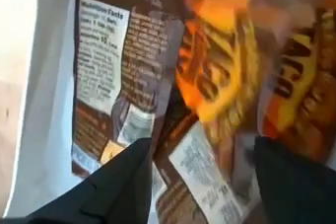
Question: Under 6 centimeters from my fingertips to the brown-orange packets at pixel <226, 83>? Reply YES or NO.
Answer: YES

